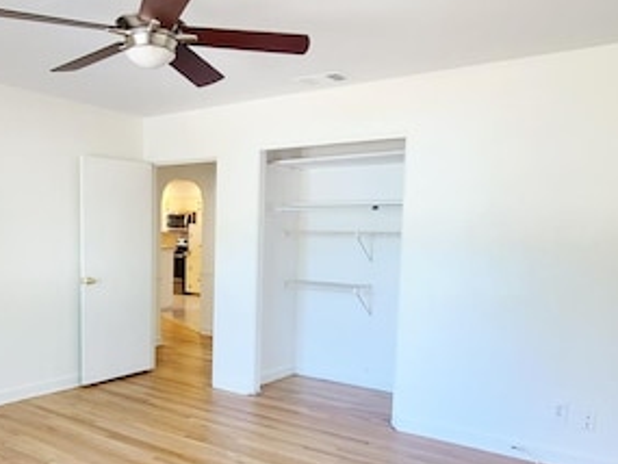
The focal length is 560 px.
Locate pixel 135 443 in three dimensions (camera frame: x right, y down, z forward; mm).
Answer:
(-1163, 1413, 3458)

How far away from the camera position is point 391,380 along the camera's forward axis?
5.12m

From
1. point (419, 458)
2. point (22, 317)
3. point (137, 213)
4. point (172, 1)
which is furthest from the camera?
point (137, 213)

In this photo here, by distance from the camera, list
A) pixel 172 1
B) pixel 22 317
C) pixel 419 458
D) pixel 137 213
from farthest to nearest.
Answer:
1. pixel 137 213
2. pixel 22 317
3. pixel 419 458
4. pixel 172 1

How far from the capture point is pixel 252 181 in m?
4.76

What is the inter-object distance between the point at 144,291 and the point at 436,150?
2.96 meters

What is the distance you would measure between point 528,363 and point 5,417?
3.66 m

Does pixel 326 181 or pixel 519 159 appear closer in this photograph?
pixel 519 159

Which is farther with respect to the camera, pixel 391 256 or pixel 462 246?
pixel 391 256

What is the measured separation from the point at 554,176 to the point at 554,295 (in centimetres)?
72

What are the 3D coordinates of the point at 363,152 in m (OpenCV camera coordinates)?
(0.42, -0.66, 5.07)

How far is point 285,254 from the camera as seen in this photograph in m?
5.52

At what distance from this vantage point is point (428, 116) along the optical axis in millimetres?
4065

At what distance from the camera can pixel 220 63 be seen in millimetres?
3687

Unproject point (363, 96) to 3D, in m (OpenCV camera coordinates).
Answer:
(0.35, -0.96, 4.30)

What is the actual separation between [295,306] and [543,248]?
100 inches

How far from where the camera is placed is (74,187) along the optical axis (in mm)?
4703

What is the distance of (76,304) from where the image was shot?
185 inches

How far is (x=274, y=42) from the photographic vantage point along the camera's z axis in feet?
7.64

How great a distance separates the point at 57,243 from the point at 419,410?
322 centimetres

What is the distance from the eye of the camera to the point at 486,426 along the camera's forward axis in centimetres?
383

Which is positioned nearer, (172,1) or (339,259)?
(172,1)

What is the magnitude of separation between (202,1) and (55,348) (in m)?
3.26
